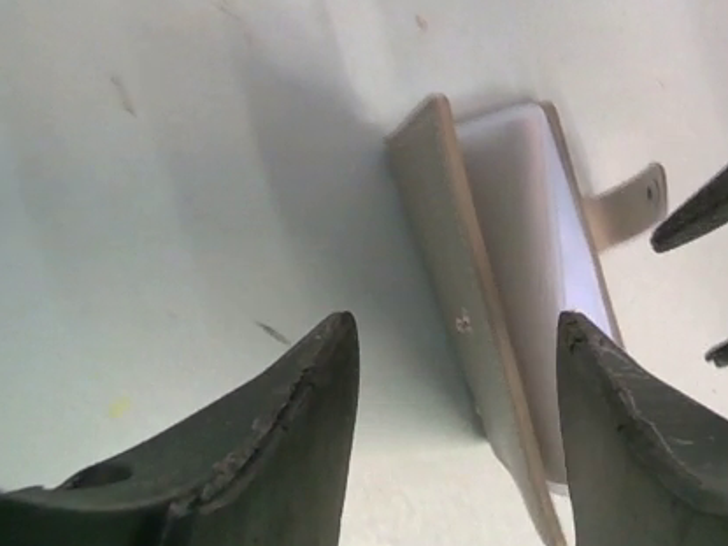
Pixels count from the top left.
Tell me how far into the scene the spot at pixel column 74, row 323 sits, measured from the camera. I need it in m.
The z-distance from the camera to the spot at pixel column 74, row 323 is 0.178m.
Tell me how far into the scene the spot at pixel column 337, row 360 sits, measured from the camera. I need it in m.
The z-distance from the camera to the spot at pixel column 337, row 360 is 0.125m.
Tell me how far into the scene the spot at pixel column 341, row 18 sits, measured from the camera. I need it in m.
The z-distance from the camera to the spot at pixel column 341, row 18 is 0.229m.
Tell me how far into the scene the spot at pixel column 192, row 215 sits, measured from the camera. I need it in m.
The z-distance from the camera to the spot at pixel column 192, row 215 is 0.196m.
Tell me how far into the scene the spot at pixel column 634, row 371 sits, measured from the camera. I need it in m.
The z-distance from the camera to the spot at pixel column 634, row 371 is 0.106m.
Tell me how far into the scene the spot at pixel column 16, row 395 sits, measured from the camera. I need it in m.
The z-distance from the camera to the spot at pixel column 16, row 395 is 0.171m.
